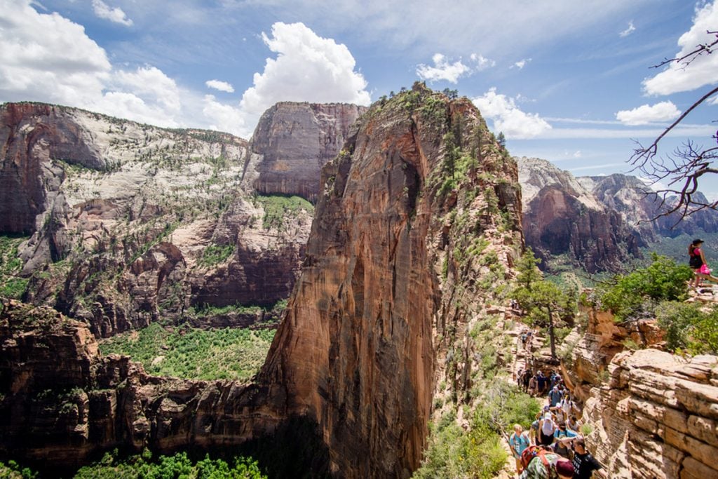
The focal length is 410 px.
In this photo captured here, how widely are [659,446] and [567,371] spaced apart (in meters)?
5.89

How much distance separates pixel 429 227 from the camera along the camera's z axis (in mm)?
25578

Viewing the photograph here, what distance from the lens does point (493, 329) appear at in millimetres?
15766

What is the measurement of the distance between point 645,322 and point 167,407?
48686mm

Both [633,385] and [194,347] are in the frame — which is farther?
[194,347]

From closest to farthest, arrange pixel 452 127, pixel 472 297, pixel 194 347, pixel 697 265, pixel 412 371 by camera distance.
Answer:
pixel 697 265
pixel 472 297
pixel 412 371
pixel 452 127
pixel 194 347

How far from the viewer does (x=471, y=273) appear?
64.2 ft

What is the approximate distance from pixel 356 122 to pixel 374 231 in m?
25.4

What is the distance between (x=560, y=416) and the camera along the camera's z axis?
953 cm

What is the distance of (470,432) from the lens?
1233cm

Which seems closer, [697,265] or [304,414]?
[697,265]

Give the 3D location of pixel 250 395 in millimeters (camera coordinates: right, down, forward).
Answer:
(-12744, 18312, 47688)

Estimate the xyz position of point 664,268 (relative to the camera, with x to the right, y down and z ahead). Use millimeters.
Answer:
(9263, 893, 12297)

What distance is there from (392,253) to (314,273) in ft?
61.0

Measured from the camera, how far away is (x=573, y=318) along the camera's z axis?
16.1 meters

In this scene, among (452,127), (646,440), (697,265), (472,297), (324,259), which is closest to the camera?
(646,440)

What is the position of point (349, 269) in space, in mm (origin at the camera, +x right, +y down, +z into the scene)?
(-900, 2868, 38562)

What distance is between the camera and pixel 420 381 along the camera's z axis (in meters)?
22.4

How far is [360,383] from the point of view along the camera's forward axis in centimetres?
3434

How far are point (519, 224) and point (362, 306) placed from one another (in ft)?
56.7

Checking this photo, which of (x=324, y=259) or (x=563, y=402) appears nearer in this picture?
(x=563, y=402)

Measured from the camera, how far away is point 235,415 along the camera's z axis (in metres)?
47.0

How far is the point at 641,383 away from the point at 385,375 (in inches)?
882
